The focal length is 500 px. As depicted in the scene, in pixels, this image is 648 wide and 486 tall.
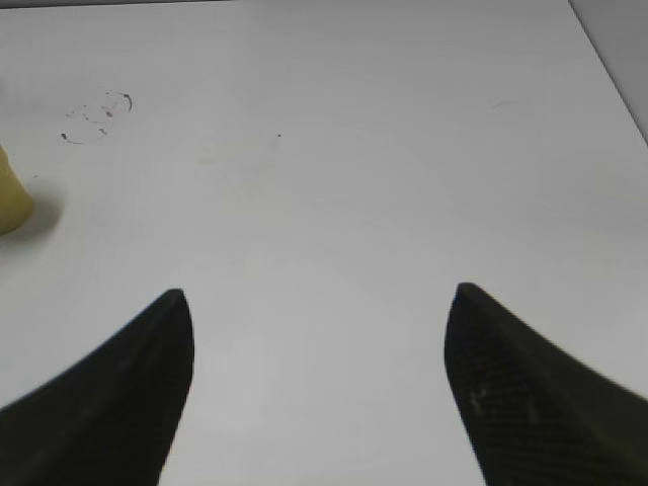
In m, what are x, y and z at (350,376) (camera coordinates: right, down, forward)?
(0.017, 0.103, 0.338)

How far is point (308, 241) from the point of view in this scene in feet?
1.326

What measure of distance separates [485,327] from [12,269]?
0.413m

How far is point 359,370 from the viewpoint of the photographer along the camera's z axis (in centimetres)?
34.0

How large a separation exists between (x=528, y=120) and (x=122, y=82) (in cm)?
41.7

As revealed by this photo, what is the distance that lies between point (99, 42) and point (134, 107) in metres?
0.133

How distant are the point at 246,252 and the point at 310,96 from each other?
0.193 metres

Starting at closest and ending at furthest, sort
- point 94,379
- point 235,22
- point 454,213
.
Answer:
point 94,379, point 454,213, point 235,22

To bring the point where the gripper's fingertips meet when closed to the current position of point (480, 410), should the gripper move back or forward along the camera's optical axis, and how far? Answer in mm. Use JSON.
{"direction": "back", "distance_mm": 19}

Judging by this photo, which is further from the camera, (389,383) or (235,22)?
(235,22)

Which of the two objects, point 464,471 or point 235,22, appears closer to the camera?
point 464,471

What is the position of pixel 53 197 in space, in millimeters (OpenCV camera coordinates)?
(-241, -24, 442)

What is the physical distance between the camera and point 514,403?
3.39 inches

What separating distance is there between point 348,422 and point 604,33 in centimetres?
48.0

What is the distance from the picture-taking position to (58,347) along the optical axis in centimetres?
35.9

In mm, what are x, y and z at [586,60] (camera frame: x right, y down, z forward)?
(271, -171, 521)

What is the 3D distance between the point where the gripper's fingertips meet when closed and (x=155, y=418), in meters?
0.042

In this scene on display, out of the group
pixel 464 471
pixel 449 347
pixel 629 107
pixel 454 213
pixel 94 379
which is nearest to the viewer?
pixel 94 379

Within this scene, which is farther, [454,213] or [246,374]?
[454,213]

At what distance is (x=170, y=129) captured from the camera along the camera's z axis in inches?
19.24

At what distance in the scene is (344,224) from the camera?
413mm

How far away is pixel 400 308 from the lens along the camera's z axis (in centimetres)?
36.6

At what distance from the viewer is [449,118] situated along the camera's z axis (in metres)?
0.480

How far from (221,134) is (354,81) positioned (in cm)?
15.0

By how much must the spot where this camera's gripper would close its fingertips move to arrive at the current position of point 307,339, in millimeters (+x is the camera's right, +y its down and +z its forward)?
(-12, 57, 234)

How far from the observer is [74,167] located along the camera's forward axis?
0.463 m

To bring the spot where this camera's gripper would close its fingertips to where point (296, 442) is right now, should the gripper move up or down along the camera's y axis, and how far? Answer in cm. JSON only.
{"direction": "down", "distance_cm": 11.2}
